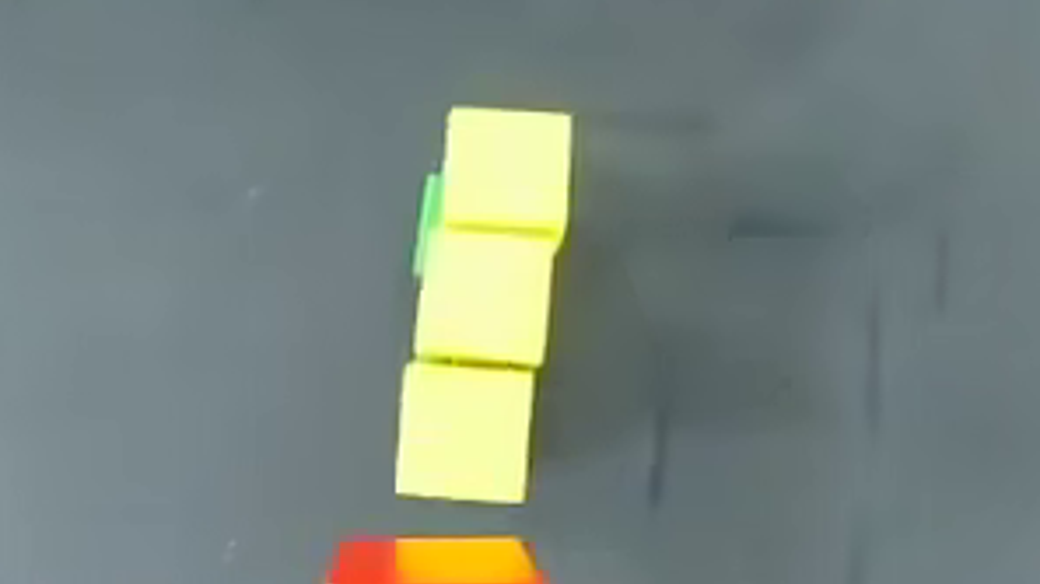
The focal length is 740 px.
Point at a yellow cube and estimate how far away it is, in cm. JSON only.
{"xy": [463, 417], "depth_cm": 17.3}
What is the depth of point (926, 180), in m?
0.248
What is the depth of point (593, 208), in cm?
26.0
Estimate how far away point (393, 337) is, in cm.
26.4
